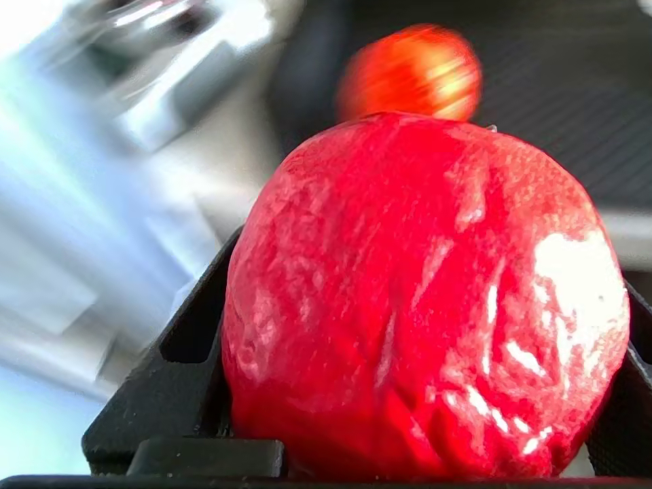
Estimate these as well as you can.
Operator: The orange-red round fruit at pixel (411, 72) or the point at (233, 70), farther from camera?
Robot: The point at (233, 70)
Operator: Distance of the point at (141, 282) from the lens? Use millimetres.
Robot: 326 millimetres
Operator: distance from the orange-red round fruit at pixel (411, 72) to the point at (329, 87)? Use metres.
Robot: 0.143 metres
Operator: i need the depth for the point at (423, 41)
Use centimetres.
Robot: 26.4 centimetres
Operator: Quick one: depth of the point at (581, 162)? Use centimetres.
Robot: 28.1 centimetres
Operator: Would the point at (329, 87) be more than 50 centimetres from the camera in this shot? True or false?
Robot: False
